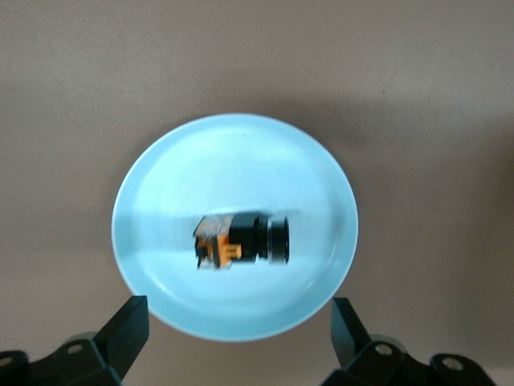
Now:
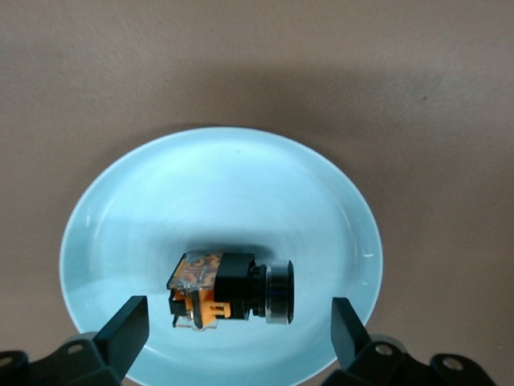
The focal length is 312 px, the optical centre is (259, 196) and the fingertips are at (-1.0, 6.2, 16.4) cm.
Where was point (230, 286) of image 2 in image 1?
[241, 233]
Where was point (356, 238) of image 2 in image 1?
[337, 202]
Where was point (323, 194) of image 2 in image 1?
[310, 167]
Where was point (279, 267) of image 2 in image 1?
[277, 221]
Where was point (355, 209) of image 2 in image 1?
[335, 178]
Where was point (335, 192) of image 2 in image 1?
[319, 165]
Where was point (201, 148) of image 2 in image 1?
[214, 132]
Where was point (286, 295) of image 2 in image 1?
[283, 240]
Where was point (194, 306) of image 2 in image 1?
[214, 249]
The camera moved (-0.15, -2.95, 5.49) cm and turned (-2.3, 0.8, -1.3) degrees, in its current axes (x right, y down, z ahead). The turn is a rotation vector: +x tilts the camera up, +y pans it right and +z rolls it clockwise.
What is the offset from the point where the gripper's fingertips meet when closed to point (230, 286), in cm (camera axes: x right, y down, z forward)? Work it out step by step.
Match in image 1: (241, 233)
Lens distortion: small
With the camera's turn undone = (241, 233) rotated by (2.3, -0.8, 1.3) degrees = (236, 220)
Shift in y = 220 - 286 = -66 px
Pixels from centre = 220 - 196 = 24 px
Depth = (focal length * move down - pixels from centre * move ahead) / shift = (312 * (-2.95) - 24 * 5.49) / (-66) = (-920.4 - 131.76) / (-66) = -1052.16 / (-66) = 15.9 cm
Right of the camera = (x - centre x) * depth / focal length = (230 - 259) * 15.9 / 312 = -1.5 cm
Down from the camera = (y - centre y) * depth / focal length = (286 - 196) * 15.9 / 312 = 4.6 cm
Offset = (right, down, depth) - fingertips = (-1.5, 4.6, 15.9) - (-1.0, 6.2, 16.4) = (-0.5, -1.6, -0.5) cm
If I closed now, would that point be between the fingertips? maybe
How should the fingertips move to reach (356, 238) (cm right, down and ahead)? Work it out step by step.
Match in image 1: (337, 202)
Lens distortion: small
With the camera's turn undone = (337, 202) rotated by (2.3, -0.8, 1.3) degrees = (332, 191)
Shift in y = 191 - 238 = -47 px
Pixels from centre = 191 - 196 = -5 px
Depth = (focal length * move down - pixels from centre * move ahead) / shift = (312 * (-2.95) - (-5) * 5.49) / (-47) = (-920.4 - (-27.45)) / (-47) = -892.95 / (-47) = 19.0 cm
Right of the camera = (x - centre x) * depth / focal length = (356 - 259) * 19.0 / 312 = 5.9 cm
Down from the camera = (y - centre y) * depth / focal length = (238 - 196) * 19.0 / 312 = 2.6 cm
Offset = (right, down, depth) - fingertips = (5.9, 2.6, 19.0) - (-1.0, 6.2, 16.4) = (6.9, -3.6, 2.6) cm
If I closed now, would that point be between the fingertips? no
